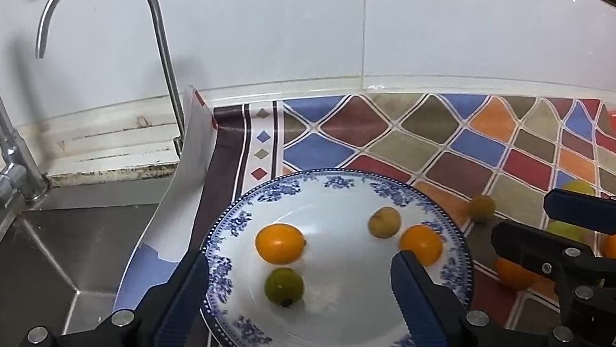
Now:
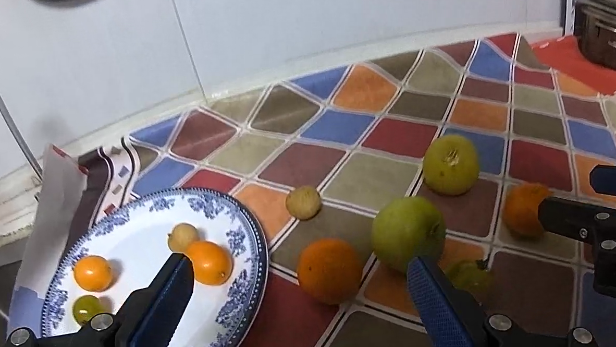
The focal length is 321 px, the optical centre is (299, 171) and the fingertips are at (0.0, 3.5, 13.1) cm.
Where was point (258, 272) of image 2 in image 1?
[465, 260]
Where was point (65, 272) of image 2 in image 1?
[223, 236]
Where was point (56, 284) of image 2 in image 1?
[212, 249]
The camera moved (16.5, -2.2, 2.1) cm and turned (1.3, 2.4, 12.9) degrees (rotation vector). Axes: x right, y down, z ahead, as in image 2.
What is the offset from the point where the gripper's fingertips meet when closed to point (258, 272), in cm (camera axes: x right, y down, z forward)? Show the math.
In image 1: (465, 260)
Lens distortion: too large to triangulate
Estimated depth ~ 20.9 cm
Right of the camera ~ -2.8 cm
Down from the camera ~ 6.8 cm
From the fingertips = (right, down, depth) - fingertips = (-2.8, 6.8, 20.9) - (0.0, 3.5, 13.1) = (-2.8, 3.3, 7.8) cm
Between the fingers? no
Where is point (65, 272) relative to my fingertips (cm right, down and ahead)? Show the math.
In image 1: (223, 236)
Lens distortion: too large to triangulate
Estimated depth ~ 23.9 cm
Right of the camera ~ -22.7 cm
Down from the camera ~ 9.8 cm
From the fingertips = (right, down, depth) - fingertips = (-22.7, 9.8, 23.9) - (0.0, 3.5, 13.1) = (-22.7, 6.3, 10.8) cm
Between the fingers? no
